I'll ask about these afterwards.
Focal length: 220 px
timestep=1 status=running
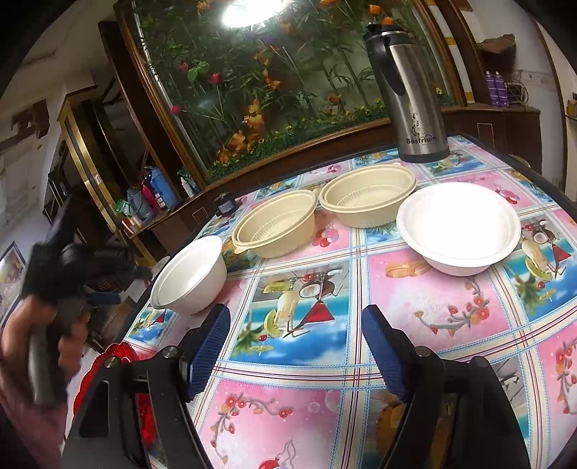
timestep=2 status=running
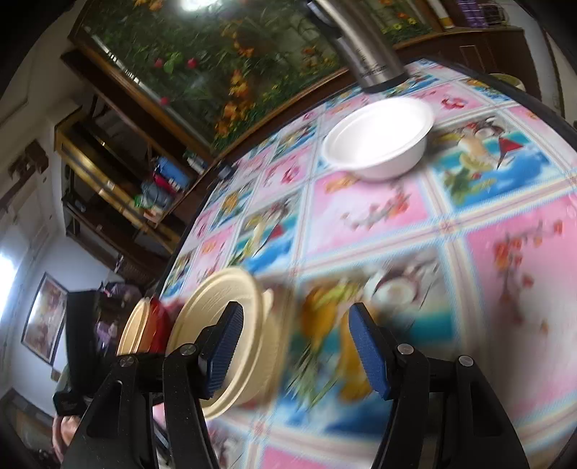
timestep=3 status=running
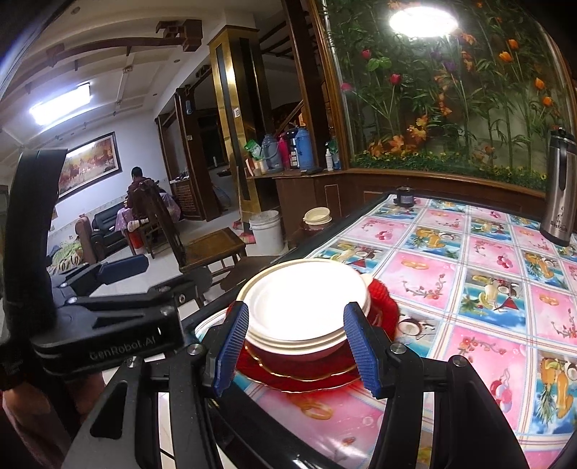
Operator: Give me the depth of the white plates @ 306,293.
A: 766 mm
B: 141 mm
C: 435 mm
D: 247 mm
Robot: D
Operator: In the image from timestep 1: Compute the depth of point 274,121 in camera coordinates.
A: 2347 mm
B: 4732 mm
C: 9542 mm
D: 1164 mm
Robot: D
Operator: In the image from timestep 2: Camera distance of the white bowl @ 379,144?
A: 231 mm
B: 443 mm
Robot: A
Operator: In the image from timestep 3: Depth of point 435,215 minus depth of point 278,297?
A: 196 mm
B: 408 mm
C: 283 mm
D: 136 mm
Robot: C
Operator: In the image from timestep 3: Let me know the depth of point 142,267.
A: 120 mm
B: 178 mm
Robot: B
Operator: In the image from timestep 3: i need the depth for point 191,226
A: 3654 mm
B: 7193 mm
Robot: A
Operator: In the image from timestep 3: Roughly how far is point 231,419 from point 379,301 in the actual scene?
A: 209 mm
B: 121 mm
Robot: A
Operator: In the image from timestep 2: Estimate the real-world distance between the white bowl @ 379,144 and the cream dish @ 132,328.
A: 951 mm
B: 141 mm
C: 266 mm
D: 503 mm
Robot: D
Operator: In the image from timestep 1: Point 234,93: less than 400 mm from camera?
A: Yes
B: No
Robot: B
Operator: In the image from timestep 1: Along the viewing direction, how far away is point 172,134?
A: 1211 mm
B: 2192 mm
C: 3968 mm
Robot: A
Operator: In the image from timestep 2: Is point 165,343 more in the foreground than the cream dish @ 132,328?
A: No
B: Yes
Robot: B
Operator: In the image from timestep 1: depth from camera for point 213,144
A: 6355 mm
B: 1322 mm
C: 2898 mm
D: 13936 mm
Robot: B
